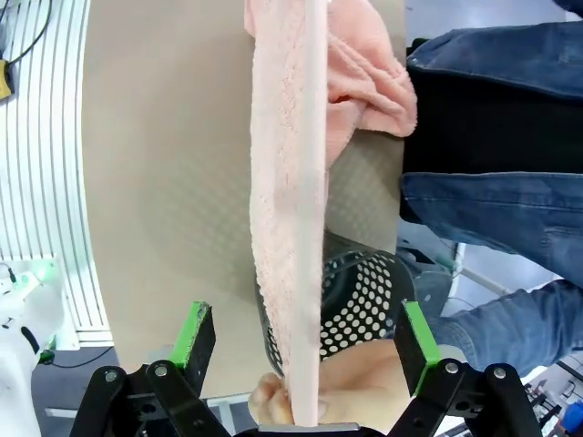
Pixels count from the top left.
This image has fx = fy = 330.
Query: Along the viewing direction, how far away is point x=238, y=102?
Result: Approx. 516 mm
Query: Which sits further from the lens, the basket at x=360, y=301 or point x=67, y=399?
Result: Point x=67, y=399
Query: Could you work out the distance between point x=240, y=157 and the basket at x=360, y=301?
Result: Approx. 349 mm
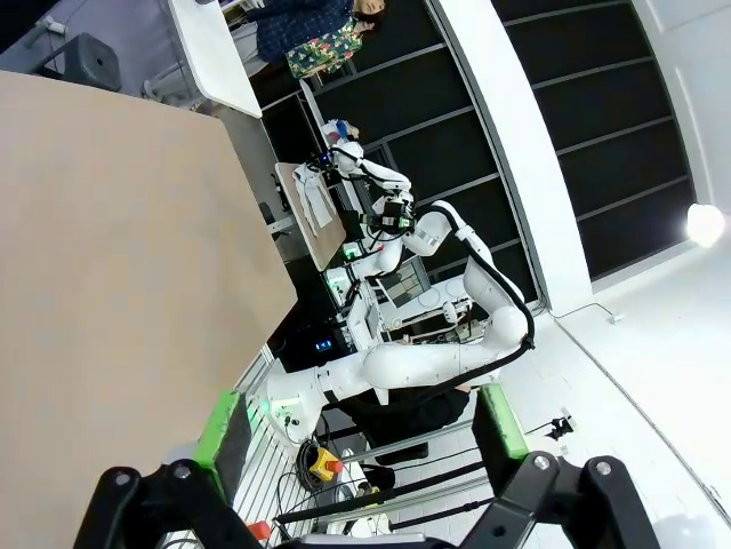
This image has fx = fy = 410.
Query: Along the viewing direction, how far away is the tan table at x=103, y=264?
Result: Approx. 488 mm
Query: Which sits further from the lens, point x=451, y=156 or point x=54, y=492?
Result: Point x=451, y=156
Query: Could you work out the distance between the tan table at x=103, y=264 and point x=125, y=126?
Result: Approx. 294 mm
